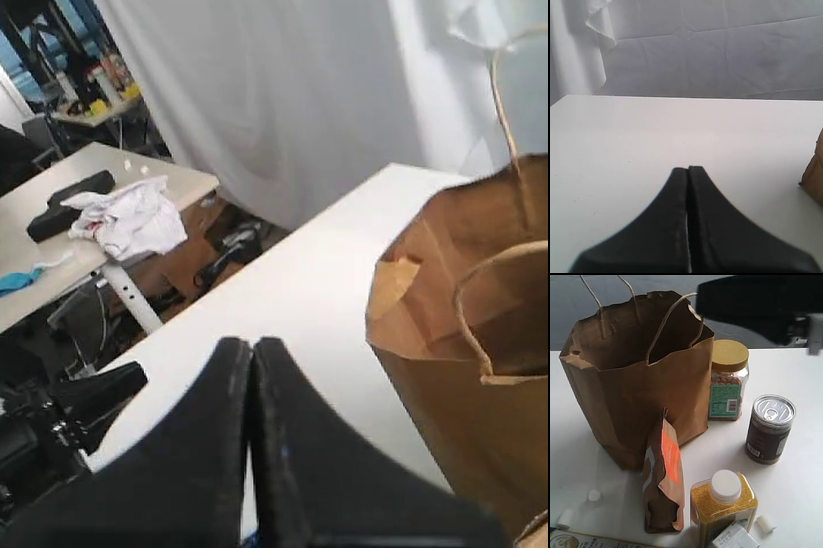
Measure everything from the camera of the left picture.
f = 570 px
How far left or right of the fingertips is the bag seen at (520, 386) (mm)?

Right 118mm

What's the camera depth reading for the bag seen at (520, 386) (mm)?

About 244mm

